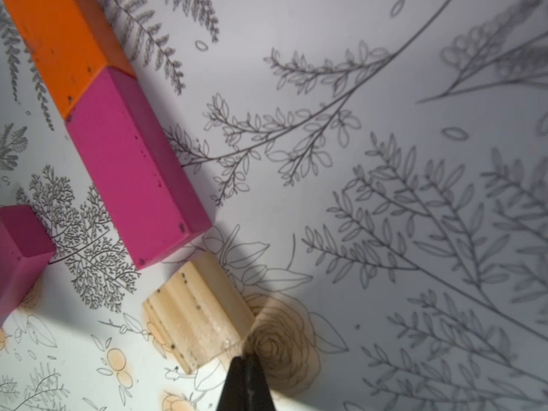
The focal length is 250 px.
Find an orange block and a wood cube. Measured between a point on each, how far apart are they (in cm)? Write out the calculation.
Orange block: pixel (64, 30), depth ≈ 8.7 cm
Wood cube: pixel (197, 310), depth ≈ 8.5 cm
Offset across the image ≈ 10.0 cm
Depth offset = 8.7 - 8.5 = 0.2 cm
Straight-line distance = √(offset across the image² + depth offset²) = √(10.0² + 0.2²) = 10.0 cm
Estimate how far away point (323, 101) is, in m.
0.075
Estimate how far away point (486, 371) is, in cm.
7.0
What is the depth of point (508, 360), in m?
0.068
